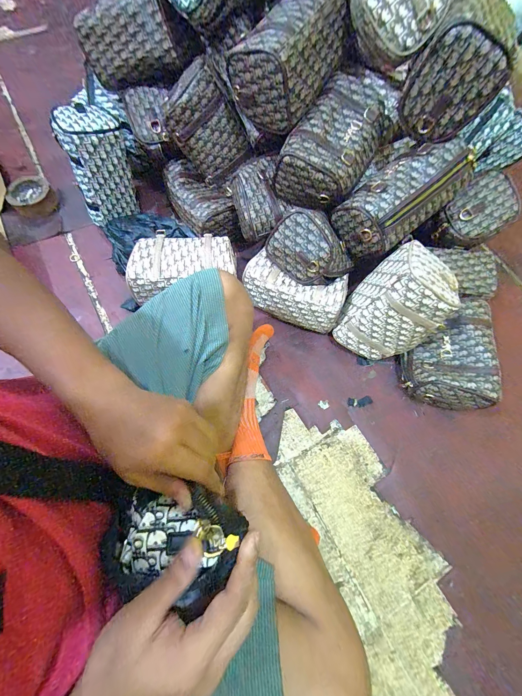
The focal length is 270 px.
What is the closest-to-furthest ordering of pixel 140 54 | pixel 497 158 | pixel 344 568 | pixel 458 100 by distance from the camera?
1. pixel 458 100
2. pixel 344 568
3. pixel 140 54
4. pixel 497 158

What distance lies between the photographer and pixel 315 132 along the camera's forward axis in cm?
49.9

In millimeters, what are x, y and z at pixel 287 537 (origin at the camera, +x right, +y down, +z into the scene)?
(38, 273, 391)

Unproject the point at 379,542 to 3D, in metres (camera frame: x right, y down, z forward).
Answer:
(0.230, 0.379, 0.526)

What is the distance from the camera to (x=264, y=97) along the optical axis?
0.48 meters

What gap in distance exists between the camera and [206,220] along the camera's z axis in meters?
0.65

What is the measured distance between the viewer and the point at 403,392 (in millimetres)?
625

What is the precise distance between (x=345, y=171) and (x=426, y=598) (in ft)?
2.63

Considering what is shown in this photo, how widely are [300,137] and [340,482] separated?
668 millimetres

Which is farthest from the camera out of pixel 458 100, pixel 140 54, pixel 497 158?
pixel 497 158

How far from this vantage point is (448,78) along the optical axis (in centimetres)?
40.6

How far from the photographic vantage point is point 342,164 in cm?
49.3

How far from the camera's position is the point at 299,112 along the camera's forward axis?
19.41 inches

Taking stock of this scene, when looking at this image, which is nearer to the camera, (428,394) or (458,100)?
(458,100)

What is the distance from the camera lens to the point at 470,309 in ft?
1.88

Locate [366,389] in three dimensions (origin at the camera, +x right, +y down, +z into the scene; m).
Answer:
(0.243, 0.096, 0.628)

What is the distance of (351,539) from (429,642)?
20.5cm

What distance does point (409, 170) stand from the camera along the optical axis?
0.48 m

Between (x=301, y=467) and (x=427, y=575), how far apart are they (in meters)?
0.30

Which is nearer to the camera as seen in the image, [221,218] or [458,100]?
[458,100]

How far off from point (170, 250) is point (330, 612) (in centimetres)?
65.9

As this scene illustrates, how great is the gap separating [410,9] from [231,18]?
341 mm

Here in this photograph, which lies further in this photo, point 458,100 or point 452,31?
point 458,100
